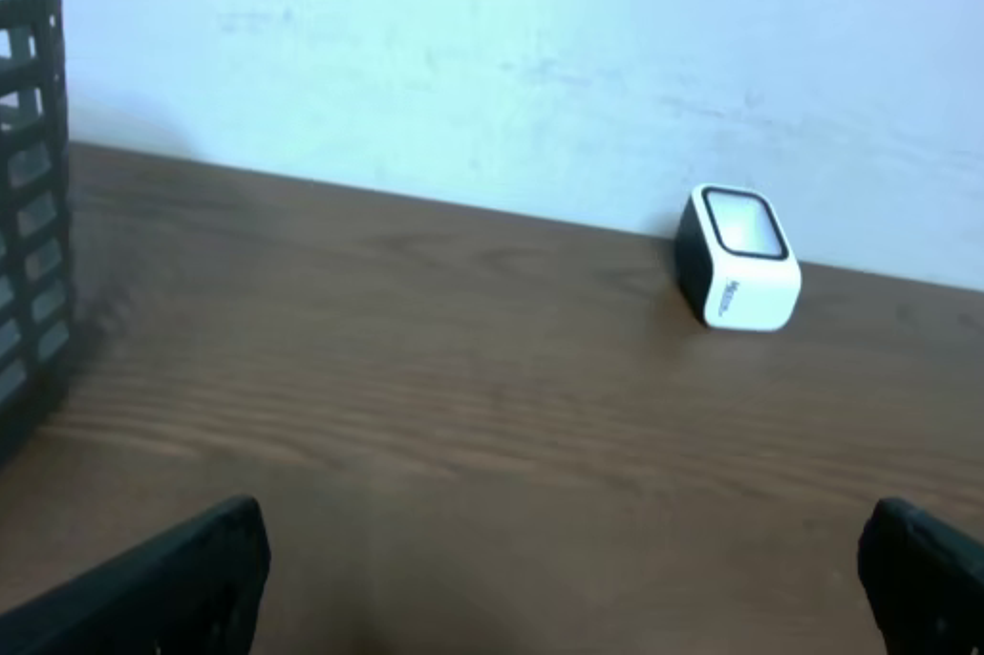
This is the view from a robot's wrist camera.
Operator: For the fingertips to meet the grey basket near (8, 209), what sideways, vertical and forward/back shift is required? Report lengths in metres.
Robot: 0.213 left, 0.004 up and 0.158 forward
Operator: Would the hand remain short of the white barcode scanner near (738, 270) following a 0.2 metres forward move along its axis?
Robot: Yep.
Operator: Relative to my gripper, is the white barcode scanner near (738, 270) on the left or the right?
Robot: right
